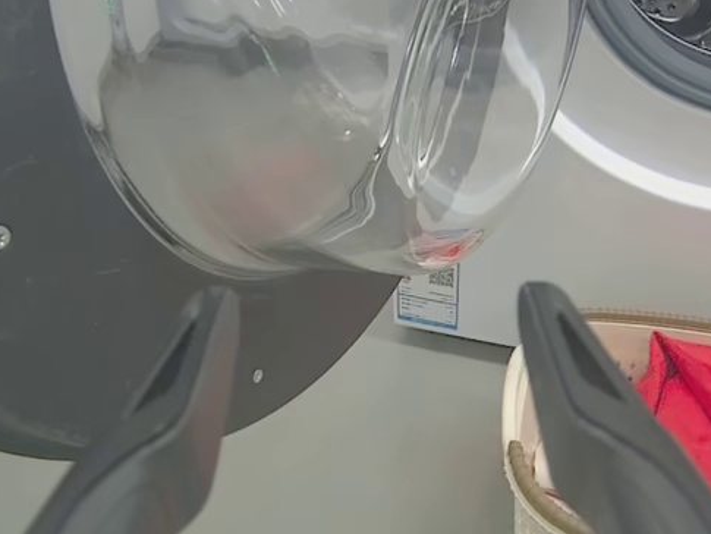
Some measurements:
Question: Would you say point x=692, y=118 sits under 100 centimetres away from the camera?
a) Yes
b) No
Answer: a) Yes

Question: point x=126, y=250 or point x=609, y=217 nearer to camera
a) point x=609, y=217
b) point x=126, y=250
Answer: b) point x=126, y=250

Question: Assess if point x=296, y=498 is at a larger distance from the camera than point x=52, y=264.
a) No
b) Yes
Answer: b) Yes

Question: Measure how far point x=505, y=255 and point x=609, y=217 are from each other.
a) 9.7 centimetres
b) 35.0 centimetres
c) 18.4 centimetres
d) 5.1 centimetres
Answer: a) 9.7 centimetres

Question: Of the two, point x=505, y=255 and point x=5, y=285, which is closest to the camera?
a) point x=5, y=285
b) point x=505, y=255
Answer: a) point x=5, y=285

